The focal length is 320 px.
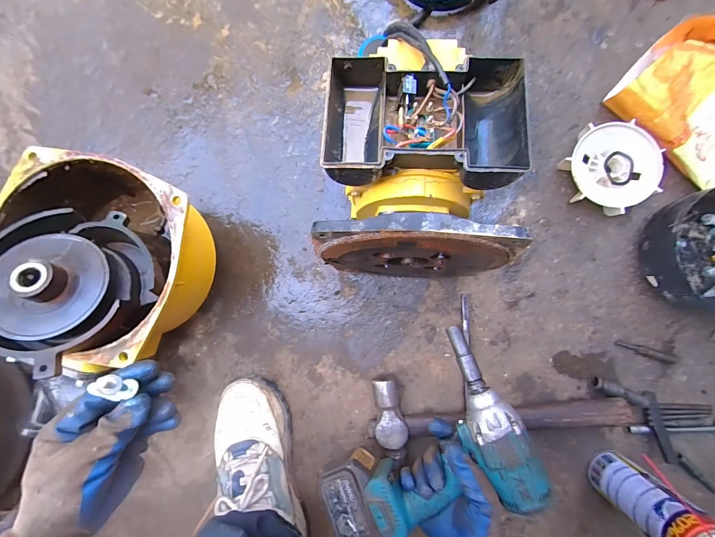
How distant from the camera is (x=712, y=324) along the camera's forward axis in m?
0.507

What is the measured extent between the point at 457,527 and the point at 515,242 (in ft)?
1.010

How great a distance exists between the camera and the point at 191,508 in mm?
516

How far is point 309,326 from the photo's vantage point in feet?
1.717

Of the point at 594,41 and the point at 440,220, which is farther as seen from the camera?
the point at 594,41

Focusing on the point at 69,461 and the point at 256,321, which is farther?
the point at 256,321

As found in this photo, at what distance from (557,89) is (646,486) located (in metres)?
0.577

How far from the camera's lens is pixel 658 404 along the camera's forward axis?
0.479 metres

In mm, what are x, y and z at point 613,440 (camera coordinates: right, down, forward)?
(386, 259, 485)

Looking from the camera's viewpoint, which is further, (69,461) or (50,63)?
(50,63)

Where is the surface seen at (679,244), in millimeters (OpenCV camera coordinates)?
(512, -39, 511)

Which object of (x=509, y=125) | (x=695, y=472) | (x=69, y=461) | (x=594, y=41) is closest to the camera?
(x=69, y=461)

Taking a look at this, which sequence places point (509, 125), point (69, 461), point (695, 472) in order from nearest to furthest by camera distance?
point (69, 461) → point (509, 125) → point (695, 472)

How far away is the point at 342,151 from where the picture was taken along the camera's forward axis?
1.172 ft

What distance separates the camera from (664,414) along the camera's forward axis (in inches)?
18.33

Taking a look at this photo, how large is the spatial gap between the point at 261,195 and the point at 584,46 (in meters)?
0.589

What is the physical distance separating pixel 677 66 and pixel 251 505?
880 millimetres

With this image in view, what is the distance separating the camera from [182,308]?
43.6 cm

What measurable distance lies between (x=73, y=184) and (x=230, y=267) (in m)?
0.226

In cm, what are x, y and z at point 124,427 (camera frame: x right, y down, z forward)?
(-19.7, 13.4, 27.2)

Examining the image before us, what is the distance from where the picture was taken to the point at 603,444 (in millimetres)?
484

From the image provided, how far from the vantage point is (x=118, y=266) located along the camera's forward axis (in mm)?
386

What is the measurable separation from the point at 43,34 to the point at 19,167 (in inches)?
15.78
